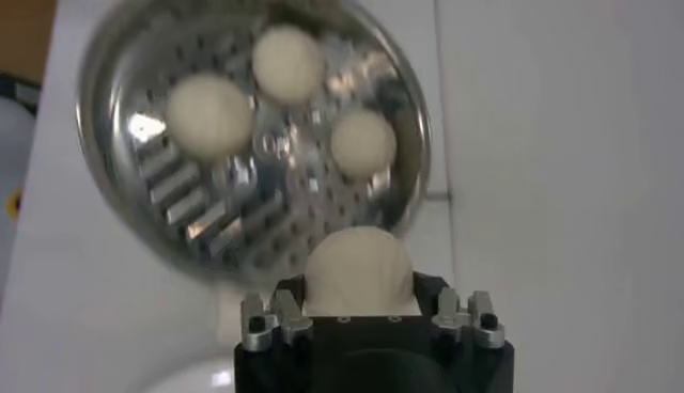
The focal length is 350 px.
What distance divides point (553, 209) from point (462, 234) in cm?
14.1

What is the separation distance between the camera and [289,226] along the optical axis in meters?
0.355

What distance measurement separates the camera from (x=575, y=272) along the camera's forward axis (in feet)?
1.721

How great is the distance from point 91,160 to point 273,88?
0.180 meters

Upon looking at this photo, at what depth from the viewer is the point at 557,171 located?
0.548m

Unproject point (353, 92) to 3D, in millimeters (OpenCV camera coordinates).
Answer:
(10, -128, 408)

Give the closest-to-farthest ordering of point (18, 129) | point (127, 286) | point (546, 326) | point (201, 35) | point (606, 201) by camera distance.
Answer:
point (201, 35), point (127, 286), point (546, 326), point (606, 201), point (18, 129)

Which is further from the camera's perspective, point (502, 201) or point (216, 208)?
point (502, 201)

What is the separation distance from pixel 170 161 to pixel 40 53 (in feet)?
3.923

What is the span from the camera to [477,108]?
1.938 ft

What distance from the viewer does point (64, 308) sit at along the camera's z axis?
0.395m

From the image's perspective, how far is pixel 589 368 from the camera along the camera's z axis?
49.3 cm

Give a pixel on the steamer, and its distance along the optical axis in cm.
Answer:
(159, 182), 31.7 cm

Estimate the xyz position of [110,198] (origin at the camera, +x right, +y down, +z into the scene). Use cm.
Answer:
(-16.3, -0.3, 24.3)

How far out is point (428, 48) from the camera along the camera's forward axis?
0.663m

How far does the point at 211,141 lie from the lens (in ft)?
1.040

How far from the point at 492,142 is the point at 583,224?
18.7 cm

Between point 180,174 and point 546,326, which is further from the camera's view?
point 546,326
